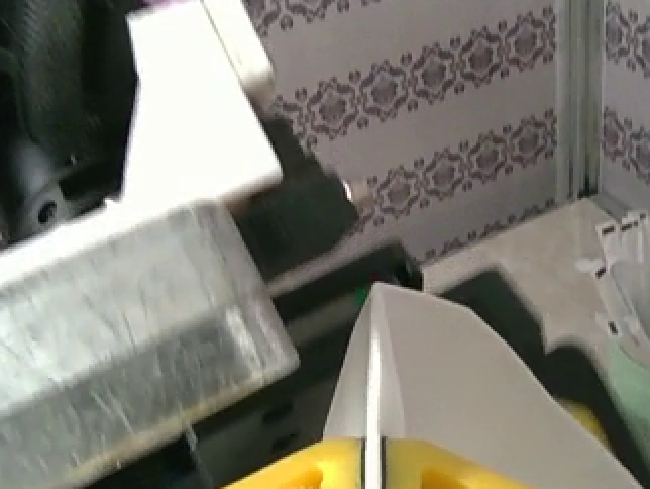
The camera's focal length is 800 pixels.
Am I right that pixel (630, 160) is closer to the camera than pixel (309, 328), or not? Nope
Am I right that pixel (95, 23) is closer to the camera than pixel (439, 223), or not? Yep
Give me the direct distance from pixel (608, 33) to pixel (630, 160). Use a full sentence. distance from pixel (608, 33) to pixel (630, 160) is roughly 6.0 inches
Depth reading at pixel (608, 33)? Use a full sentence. In camera coordinates, pixel (608, 33) has a depth of 33.5 inches.
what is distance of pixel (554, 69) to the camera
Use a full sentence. The distance between the camera and pixel (554, 69) comes out to 35.6 inches.
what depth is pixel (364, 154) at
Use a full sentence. Pixel (364, 154) appears at a camera distance of 34.1 inches.
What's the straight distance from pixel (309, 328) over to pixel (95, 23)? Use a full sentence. The direct distance between pixel (309, 328) and pixel (95, 23) works out to 3.0 inches.
